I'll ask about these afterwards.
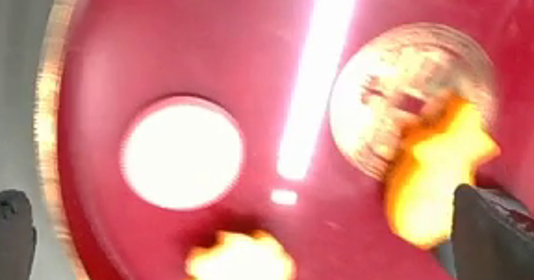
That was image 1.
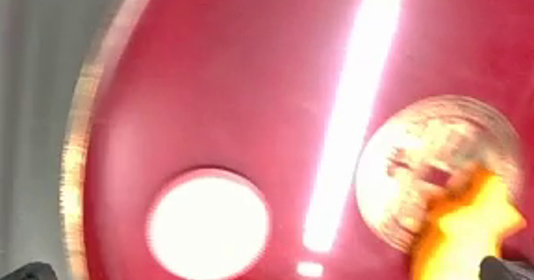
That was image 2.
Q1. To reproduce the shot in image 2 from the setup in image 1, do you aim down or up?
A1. up

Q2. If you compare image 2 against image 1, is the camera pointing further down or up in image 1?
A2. down

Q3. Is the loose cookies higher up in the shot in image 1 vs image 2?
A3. yes

